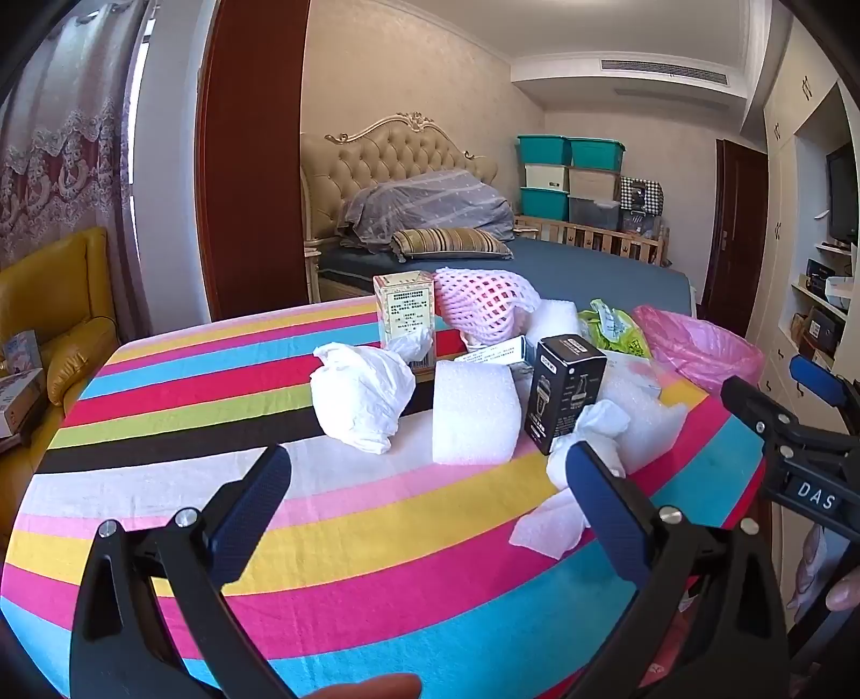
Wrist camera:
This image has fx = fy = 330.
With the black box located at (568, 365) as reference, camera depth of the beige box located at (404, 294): farther.
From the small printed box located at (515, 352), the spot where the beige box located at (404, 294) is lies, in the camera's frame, 9.4 cm left, 5.5 cm up and 3.8 cm forward.
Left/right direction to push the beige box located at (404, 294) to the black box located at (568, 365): right.
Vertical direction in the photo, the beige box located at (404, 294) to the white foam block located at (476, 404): down.
